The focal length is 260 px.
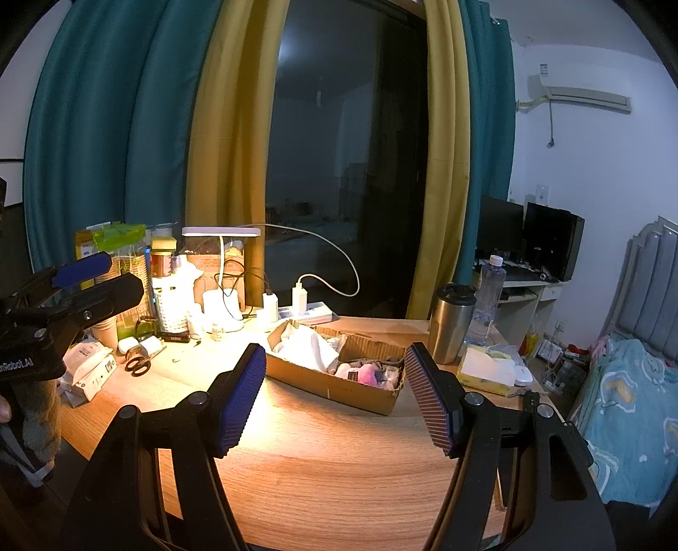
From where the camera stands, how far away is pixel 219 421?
72 mm

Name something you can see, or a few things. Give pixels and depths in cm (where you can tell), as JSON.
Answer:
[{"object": "water bottle", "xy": [489, 297]}, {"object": "steel tumbler", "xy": [449, 322], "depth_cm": 48.5}, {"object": "bed", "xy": [626, 402]}, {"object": "tissue pack", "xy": [487, 366], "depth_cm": 42.4}, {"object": "shallow cardboard box", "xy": [339, 388], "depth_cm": 39.9}, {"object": "power strip", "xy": [306, 317]}]

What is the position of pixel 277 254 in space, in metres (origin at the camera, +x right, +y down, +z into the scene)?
(-0.212, -0.084, 0.961)

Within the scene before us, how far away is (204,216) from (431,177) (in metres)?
0.843

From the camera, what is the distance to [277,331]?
20.34 inches

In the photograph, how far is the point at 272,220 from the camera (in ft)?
3.073

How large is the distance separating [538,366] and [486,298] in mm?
1705

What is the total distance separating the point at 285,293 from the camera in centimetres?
99.1

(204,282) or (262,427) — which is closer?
(262,427)

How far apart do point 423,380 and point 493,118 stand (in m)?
1.761

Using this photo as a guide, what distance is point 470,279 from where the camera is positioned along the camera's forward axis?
1139mm

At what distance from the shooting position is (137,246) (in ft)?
1.528

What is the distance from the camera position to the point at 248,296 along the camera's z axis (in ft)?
2.523

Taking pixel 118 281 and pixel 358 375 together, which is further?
pixel 358 375

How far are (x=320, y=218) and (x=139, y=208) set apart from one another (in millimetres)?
704

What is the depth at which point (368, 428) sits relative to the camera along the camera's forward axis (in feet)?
1.200

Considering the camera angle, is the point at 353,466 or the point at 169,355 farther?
the point at 169,355

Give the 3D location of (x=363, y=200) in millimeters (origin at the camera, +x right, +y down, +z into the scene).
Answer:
(132, -353, 1166)
